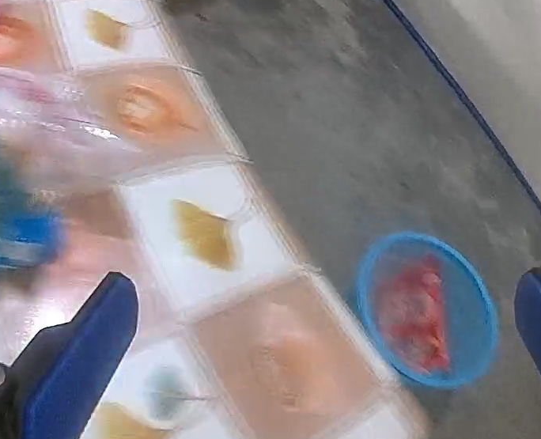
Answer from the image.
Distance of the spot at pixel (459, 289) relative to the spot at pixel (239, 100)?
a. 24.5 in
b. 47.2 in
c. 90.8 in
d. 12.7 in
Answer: a.
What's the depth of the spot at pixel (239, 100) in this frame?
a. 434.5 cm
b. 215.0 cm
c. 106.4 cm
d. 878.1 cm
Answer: c.
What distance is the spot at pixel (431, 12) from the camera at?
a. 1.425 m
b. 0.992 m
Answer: a.
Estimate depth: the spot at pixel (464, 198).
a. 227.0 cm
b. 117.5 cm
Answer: b.
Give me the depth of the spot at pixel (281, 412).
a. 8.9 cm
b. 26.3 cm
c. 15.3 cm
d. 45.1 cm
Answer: b.
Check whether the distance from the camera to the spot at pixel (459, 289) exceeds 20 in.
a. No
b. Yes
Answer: b.
